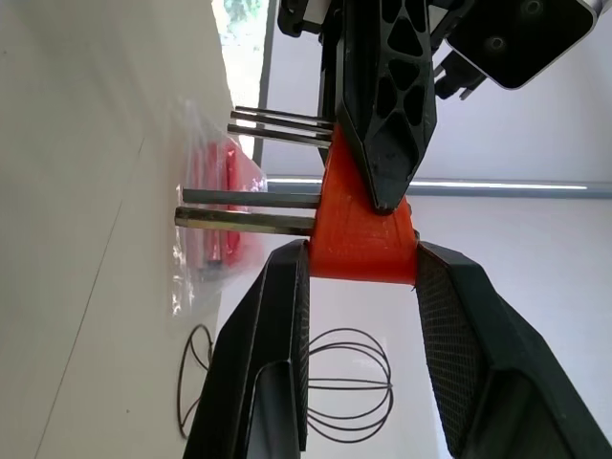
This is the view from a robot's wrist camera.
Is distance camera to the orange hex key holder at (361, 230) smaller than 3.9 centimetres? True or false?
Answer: False
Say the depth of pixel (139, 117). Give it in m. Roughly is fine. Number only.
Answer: 0.36
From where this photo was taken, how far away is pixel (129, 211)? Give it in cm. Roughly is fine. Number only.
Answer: 34
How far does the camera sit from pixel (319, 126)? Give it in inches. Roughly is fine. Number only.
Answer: 5
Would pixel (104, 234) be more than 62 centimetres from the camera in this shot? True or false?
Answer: False
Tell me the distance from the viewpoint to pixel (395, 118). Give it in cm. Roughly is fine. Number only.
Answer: 10
